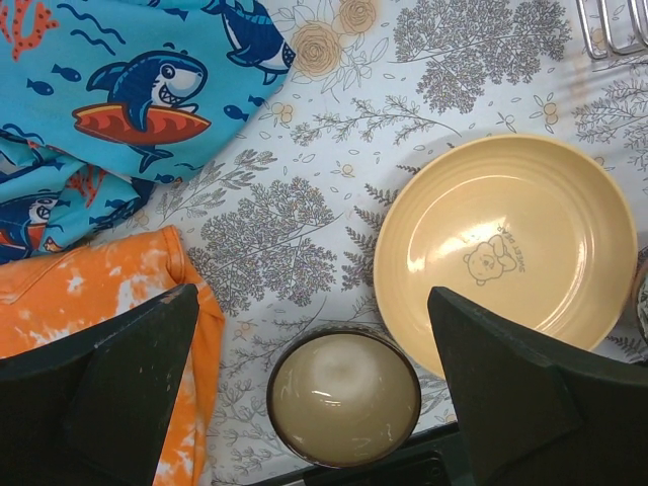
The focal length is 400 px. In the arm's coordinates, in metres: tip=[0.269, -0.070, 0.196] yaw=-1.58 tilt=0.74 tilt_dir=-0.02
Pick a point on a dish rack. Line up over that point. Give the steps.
Dish rack: pixel (605, 43)
Going straight down, the gripper lands at: (313, 238)
Offset right in the image ≈ 0.221 m
Offset up in the image ≈ 0.149 m
Image right, in the arm's axes = (cos(yaw), sin(yaw)) = (cos(-1.58), sin(-1.58)) = (-0.009, -1.000)
Image up, in the arm's axes = (-sin(yaw), cos(yaw)) = (1.000, -0.009)
Move = offset right × image right + offset up × image up = 0.221 × (-0.009, -1.000) + 0.149 × (1.000, -0.009) = (0.147, -0.222) m
Target = tip + move = (0.269, -0.070) + (0.147, -0.222) = (0.416, -0.292) m
Length of the move = √(0.147² + (-0.222)²) = 0.266 m
Lined up before moving (within 0.02 m)? 0.266 ≥ 0.02, so no
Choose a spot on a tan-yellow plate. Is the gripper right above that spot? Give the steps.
Tan-yellow plate: pixel (513, 222)
Going straight down, the gripper lands at: (313, 238)
Offset right in the image ≈ 0.160 m
Offset up in the image ≈ 0.014 m
Image right, in the arm's axes = (cos(yaw), sin(yaw)) = (cos(-1.58), sin(-1.58)) = (-0.009, -1.000)
Image up, in the arm's axes = (-sin(yaw), cos(yaw)) = (1.000, -0.009)
Move = offset right × image right + offset up × image up = 0.160 × (-0.009, -1.000) + 0.014 × (1.000, -0.009) = (0.013, -0.160) m
Target = tip + move = (0.269, -0.070) + (0.013, -0.160) = (0.282, -0.230) m
Length of the move = √(0.013² + (-0.160)²) = 0.161 m
Lined up (within 0.02 m)? 0.161 ≥ 0.02, so no
